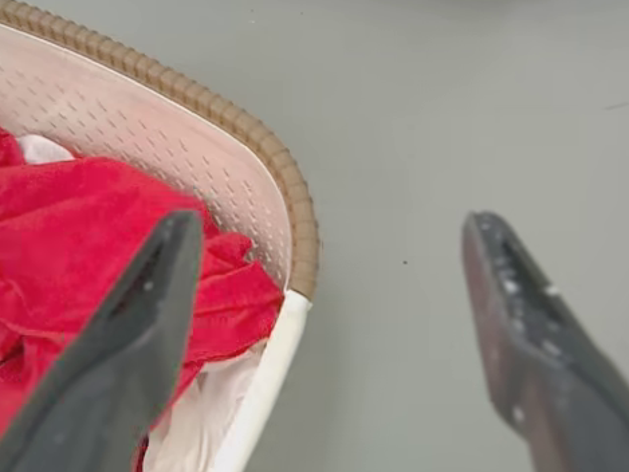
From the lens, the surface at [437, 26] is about 18.5 inches away.
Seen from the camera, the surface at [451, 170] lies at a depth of 17.0 inches.
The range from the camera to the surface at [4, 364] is 14.2 inches.
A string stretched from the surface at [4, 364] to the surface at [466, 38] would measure 14.2 inches.
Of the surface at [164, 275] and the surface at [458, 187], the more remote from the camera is the surface at [458, 187].
